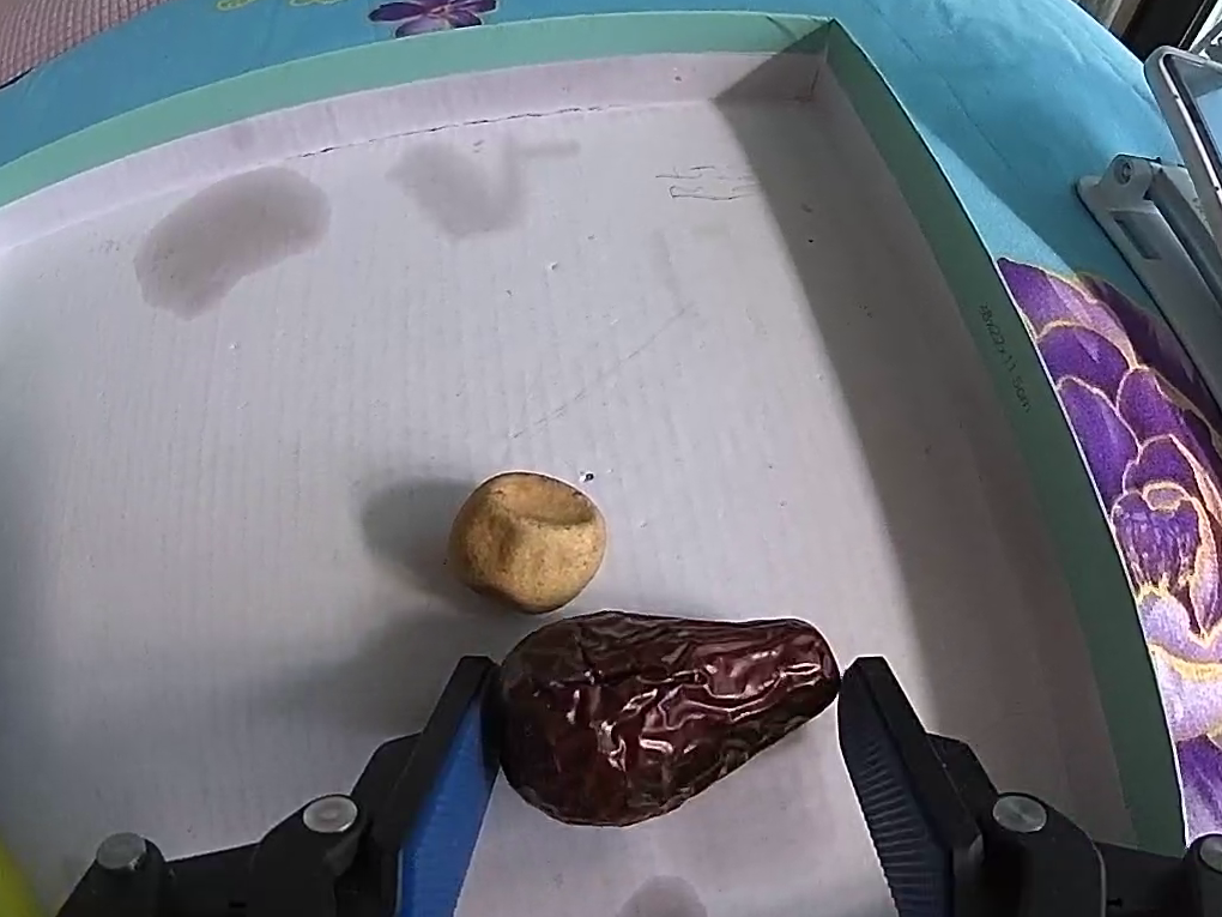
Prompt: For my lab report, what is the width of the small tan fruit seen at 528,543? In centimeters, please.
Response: 2.6 cm.

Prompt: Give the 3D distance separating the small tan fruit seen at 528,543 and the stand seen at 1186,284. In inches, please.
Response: 8.5 in.

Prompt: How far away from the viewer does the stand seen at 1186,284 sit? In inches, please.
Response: 7.4 in.

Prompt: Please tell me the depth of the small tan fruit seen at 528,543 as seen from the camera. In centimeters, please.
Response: 11.7 cm.

